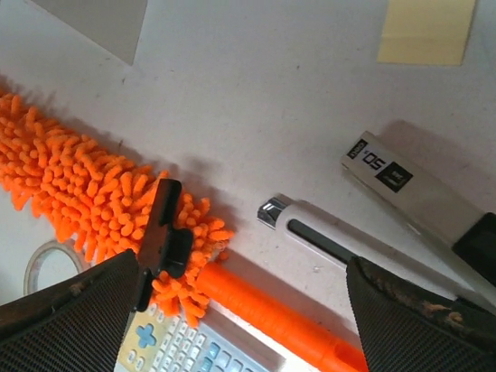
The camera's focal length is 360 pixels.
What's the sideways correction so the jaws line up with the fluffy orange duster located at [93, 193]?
Left 12.7 cm.
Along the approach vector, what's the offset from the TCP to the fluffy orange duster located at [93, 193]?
12.5 cm.
